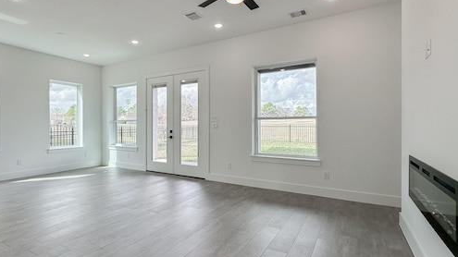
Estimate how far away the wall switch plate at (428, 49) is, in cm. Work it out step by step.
Edges: (429, 39), (427, 58)
Physical size ≈ 14.8 cm
Size in pixels = √((429 − 427)² + (58 − 39)²) = 19 px
Focal length ≈ 250 px
Depth = focal length × physical size / size in pixels = 250 × 14.8 / 19 = 194.7 cm
